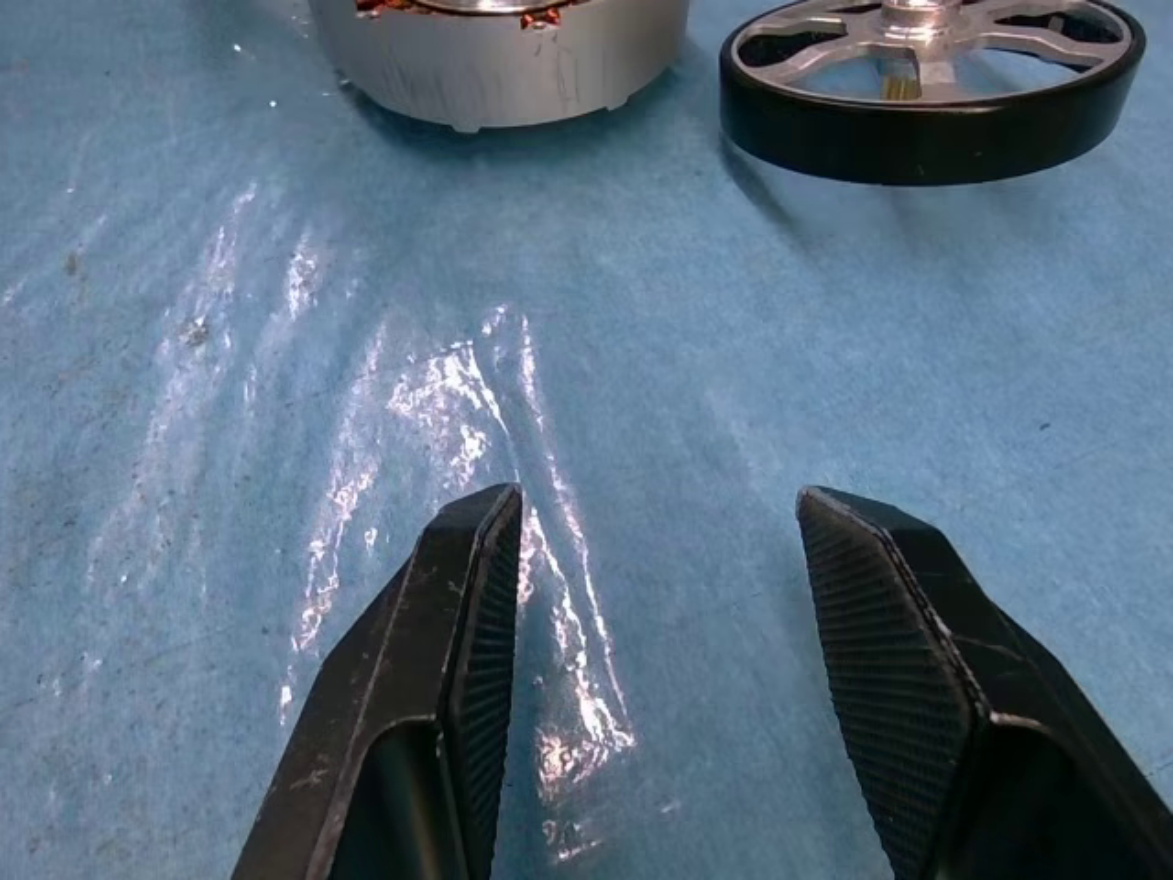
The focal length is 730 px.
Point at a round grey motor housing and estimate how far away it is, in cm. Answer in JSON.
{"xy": [470, 65], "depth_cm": 15.0}
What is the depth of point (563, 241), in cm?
16.0
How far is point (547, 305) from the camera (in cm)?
15.1
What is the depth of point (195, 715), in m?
0.110
